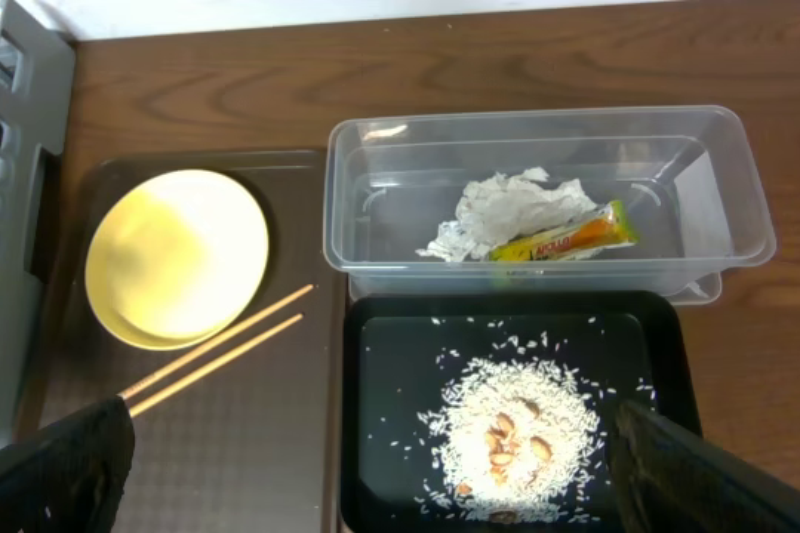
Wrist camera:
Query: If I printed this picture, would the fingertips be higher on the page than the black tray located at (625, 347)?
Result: No.
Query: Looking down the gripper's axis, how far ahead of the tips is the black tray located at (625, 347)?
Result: 0.273 meters in the pointing direction.
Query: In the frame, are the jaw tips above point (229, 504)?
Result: Yes.
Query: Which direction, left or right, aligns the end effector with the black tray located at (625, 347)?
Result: Right for the black tray located at (625, 347).
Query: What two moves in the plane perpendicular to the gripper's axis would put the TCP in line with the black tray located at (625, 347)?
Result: It's 0.223 meters right and 0.163 meters down in the gripper's frame.
